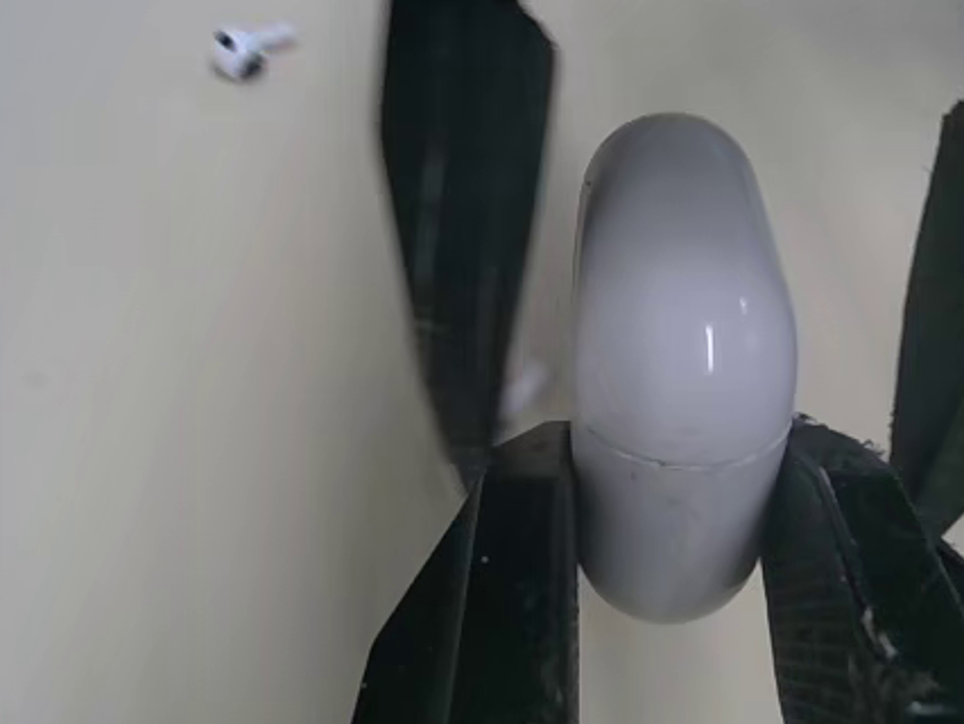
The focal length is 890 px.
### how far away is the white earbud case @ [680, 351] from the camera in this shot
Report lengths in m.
It's about 0.075 m away.

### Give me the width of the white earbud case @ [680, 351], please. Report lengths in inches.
Approximately 0.8 in.

